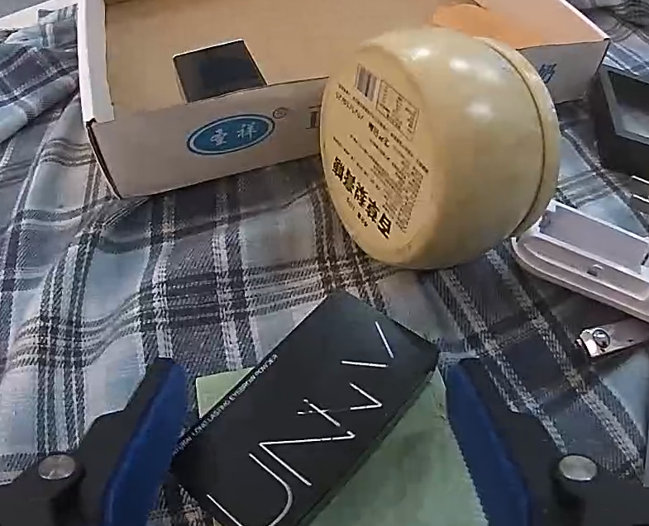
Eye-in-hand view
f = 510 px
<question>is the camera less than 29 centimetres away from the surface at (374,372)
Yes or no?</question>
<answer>yes</answer>
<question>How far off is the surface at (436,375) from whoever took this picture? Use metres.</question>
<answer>It's roughly 0.139 metres from the lens.</answer>
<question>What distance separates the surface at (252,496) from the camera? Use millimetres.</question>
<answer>The surface at (252,496) sits about 104 millimetres away.</answer>
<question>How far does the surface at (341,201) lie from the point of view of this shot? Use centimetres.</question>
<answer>It's roughly 16.6 centimetres from the lens.</answer>
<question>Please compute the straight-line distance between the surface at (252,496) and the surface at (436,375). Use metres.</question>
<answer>0.062 metres</answer>
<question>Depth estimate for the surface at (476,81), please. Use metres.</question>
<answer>About 0.121 metres from the camera.</answer>
